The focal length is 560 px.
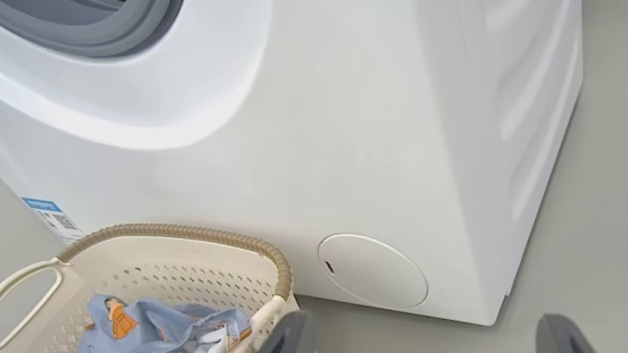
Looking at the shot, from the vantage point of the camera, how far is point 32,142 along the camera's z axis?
607 millimetres

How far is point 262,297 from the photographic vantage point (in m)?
0.54

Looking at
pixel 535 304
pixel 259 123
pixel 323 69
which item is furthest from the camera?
pixel 535 304

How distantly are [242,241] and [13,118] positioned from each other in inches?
9.98

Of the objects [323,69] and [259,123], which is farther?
[259,123]

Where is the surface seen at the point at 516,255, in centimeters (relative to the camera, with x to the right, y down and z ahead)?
(18.7, 7.3, 50.1)

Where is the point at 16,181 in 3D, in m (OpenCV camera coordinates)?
(-0.331, 0.008, 0.698)

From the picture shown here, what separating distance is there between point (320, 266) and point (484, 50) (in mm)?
246

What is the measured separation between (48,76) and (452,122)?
0.37 metres

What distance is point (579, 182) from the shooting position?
592mm

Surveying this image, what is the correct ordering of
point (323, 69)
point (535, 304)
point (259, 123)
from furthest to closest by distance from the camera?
point (535, 304), point (259, 123), point (323, 69)

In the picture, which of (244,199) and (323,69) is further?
(244,199)

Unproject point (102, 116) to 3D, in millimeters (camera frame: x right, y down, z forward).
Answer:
(-184, -51, 545)

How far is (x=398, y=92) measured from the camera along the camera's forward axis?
0.34m

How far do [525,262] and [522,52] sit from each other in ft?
0.67

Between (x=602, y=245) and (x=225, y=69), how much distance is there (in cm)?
38.0

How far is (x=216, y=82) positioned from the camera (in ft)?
1.43

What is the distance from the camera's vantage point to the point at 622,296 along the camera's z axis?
463 mm

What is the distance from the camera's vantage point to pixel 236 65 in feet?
1.34

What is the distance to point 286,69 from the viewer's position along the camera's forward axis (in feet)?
1.22

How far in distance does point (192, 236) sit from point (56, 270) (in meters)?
0.14

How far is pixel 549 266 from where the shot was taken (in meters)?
0.52
